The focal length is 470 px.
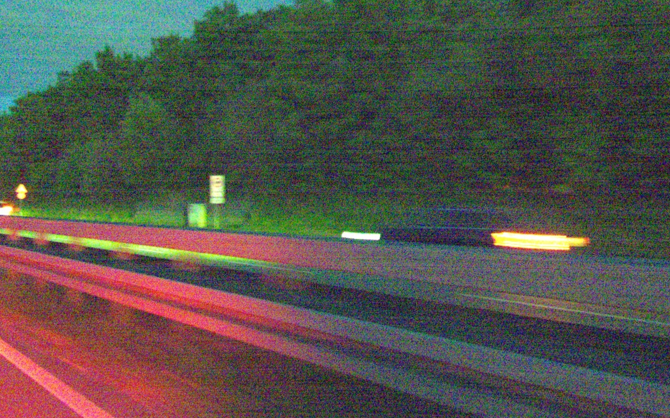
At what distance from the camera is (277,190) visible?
93.5 feet

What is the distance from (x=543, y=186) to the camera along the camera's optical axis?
1993 cm

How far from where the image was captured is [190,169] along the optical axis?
35008mm

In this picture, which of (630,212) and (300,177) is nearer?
(630,212)

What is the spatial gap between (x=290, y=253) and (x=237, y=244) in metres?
3.73

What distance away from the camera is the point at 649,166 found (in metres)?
16.8

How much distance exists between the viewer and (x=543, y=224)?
8691 mm

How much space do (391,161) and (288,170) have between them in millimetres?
7763

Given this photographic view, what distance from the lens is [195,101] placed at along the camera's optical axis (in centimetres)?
4293

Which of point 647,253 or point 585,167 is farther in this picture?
point 585,167

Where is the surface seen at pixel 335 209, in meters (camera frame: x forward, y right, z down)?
(24.42, 0.01, -0.01)

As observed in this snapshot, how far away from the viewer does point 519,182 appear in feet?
67.9

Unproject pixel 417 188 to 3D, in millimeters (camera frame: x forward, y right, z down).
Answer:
(23063, 4028, -967)

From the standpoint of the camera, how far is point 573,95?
20115mm

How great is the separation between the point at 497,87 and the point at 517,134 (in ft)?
7.03

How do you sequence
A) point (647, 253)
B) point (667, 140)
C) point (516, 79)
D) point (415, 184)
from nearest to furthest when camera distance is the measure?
1. point (647, 253)
2. point (667, 140)
3. point (516, 79)
4. point (415, 184)

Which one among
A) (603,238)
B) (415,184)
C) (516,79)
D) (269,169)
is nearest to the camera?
(603,238)

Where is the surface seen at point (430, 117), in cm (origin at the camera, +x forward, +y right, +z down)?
(1993, 406, -380)

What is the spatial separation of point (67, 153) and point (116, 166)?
16379 mm

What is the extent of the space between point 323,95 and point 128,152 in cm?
2141

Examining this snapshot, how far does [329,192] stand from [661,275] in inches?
695

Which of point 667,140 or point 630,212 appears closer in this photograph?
point 667,140

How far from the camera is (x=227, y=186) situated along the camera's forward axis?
111 ft
